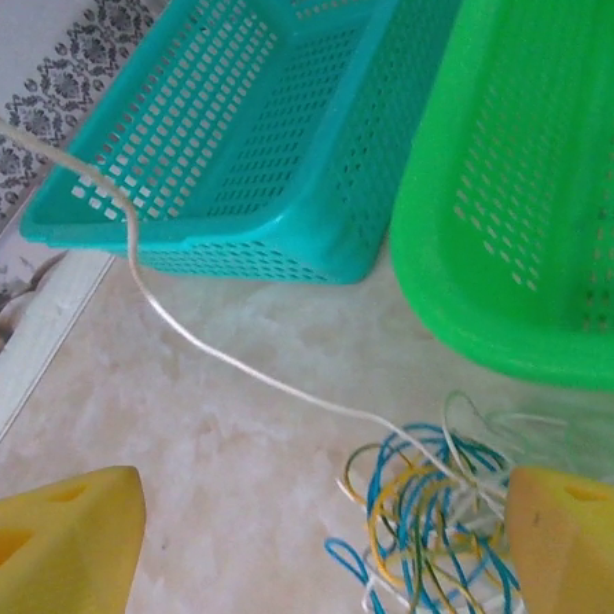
Counting only the direction the gripper points, the teal basket at (x=254, y=127) is ahead of the jaw tips by 42.2 centimetres.
The range from the camera to the green basket at (x=577, y=221) is 25.7 centimetres.
With respect to the fingers, the green basket at (x=577, y=221) is located on the right.
Lining my fingers up with the teal basket at (x=254, y=127) takes a sideways move of 5.9 centimetres to the left.
